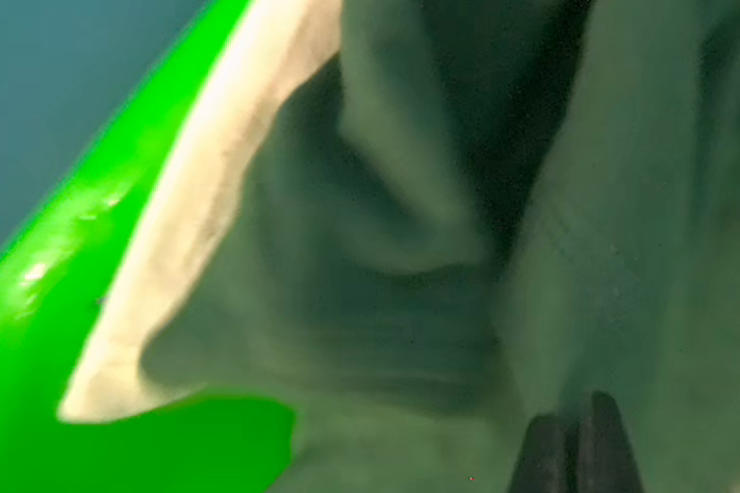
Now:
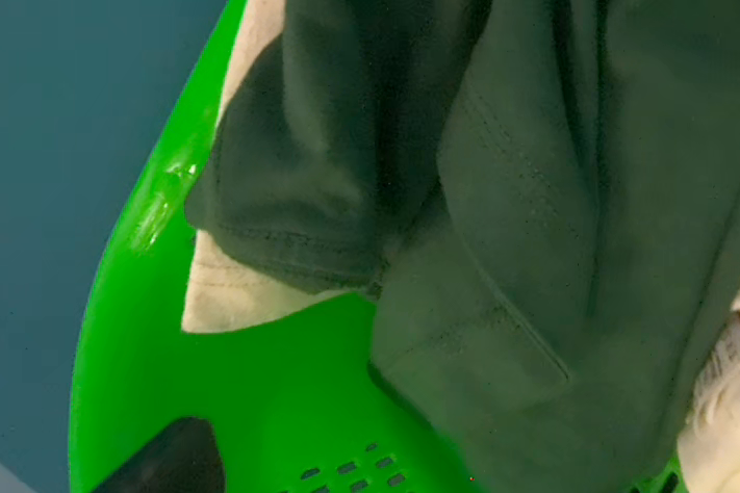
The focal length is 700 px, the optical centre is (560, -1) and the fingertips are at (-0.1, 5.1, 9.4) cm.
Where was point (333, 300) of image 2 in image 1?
[243, 395]
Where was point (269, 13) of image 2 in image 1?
[312, 21]
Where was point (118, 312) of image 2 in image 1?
out of view
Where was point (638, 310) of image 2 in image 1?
[663, 449]
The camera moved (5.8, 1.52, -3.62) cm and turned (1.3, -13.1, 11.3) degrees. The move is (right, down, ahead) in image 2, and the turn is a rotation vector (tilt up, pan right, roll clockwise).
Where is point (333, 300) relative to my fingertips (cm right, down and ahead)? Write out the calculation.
Same point in image 1: (243, 395)
Lens distortion: small
Corrected for the turn = (243, 395) rotated by (-1.3, 13.1, -11.3) degrees = (496, 428)
Parallax in x = 496 − 333 = 163 px
Pixels from centre = 496 − 560 = -64 px
Depth = (focal length × move right − pixels from centre × move ahead) ÷ parallax = (700 × 5.8 − (-64) × (-3.62)) ÷ 163 = (4060 − 231.68) ÷ 163 = 3828.32 ÷ 163 = 23.5 cm
Right of the camera ≈ -7.6 cm
Down from the camera ≈ 9.4 cm
Offset = (right, down, depth) − fingertips = (-7.6, 9.4, 23.5) − (-0.1, 5.1, 9.4) = (-7.5, 4.3, 14.1) cm
Would the fingertips close on that exact spot? no
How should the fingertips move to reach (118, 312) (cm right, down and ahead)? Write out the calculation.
Same point in image 1: out of view, so can't triangulate
Depth ≈ 19.5 cm
Right of the camera ≈ -12.4 cm
Down from the camera ≈ 8.1 cm
Offset = (right, down, depth) − fingertips = (-12.4, 8.1, 19.5) − (-0.1, 5.1, 9.4) = (-12.3, 3.0, 10.1) cm
Would the fingertips close on that exact spot? no
